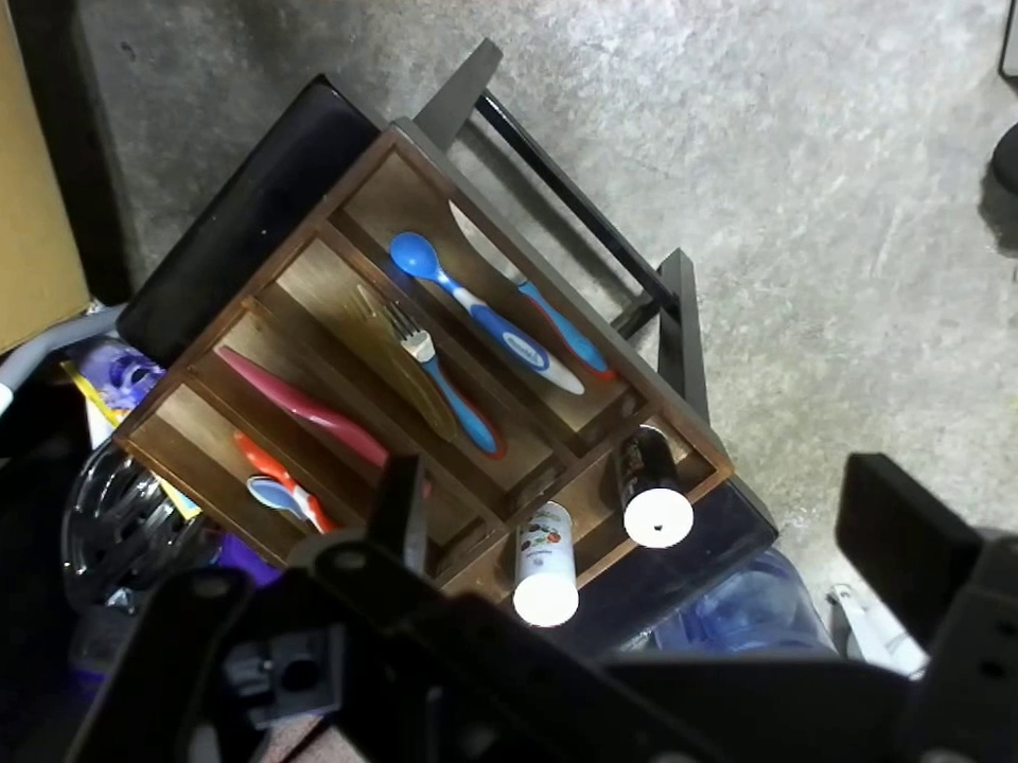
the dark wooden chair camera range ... 498 millimetres
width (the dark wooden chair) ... 50 millimetres
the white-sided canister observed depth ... 510 millimetres
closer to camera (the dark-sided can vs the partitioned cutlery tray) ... The dark-sided can
